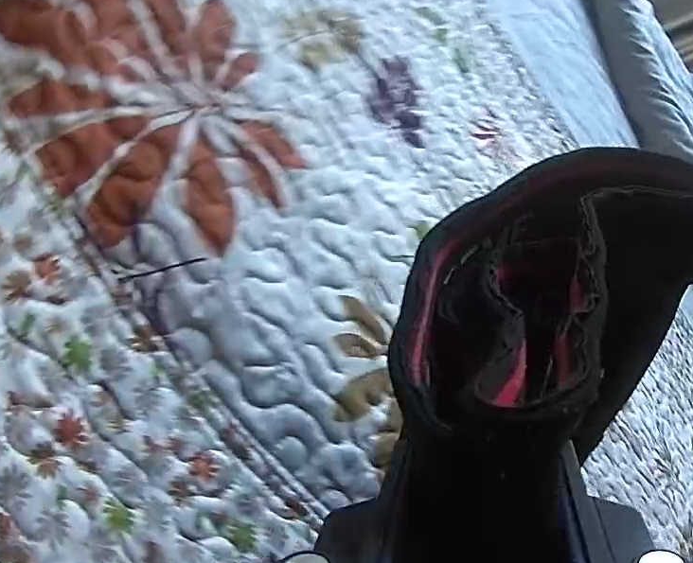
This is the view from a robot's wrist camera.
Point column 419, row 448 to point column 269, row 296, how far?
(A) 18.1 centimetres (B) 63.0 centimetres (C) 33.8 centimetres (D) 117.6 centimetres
(A)
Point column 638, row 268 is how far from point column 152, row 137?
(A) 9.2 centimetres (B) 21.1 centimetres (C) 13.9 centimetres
(B)
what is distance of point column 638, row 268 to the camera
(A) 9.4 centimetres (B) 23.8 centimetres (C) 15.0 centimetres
(C)
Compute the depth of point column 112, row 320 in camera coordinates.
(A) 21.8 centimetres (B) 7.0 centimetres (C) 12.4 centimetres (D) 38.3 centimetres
(A)
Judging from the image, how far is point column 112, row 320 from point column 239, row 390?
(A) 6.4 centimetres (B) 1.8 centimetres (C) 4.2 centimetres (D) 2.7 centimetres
(A)
